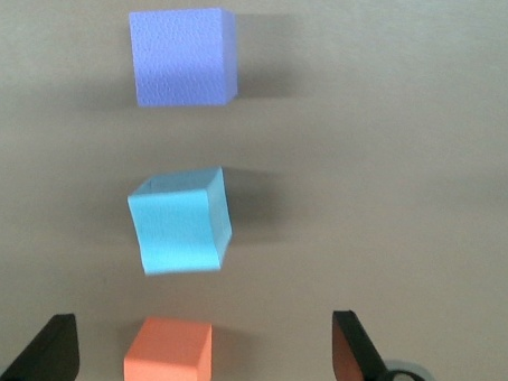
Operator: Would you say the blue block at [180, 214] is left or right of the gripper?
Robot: Left.
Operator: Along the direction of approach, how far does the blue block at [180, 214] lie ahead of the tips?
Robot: 12.1 cm.
